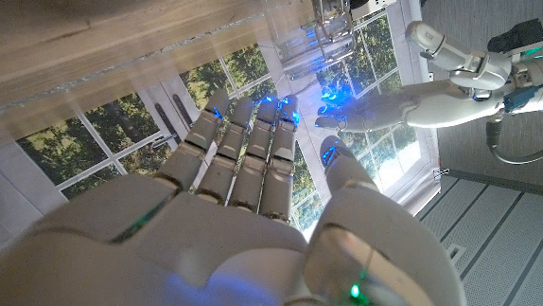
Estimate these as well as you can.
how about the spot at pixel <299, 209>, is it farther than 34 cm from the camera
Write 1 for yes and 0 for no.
1
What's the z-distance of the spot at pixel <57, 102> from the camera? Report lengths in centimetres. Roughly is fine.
29 cm.
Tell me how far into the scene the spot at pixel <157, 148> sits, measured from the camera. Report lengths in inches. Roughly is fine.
20 in.
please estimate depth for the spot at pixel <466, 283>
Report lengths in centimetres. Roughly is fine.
125 cm.
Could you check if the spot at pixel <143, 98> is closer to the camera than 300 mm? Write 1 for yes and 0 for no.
0
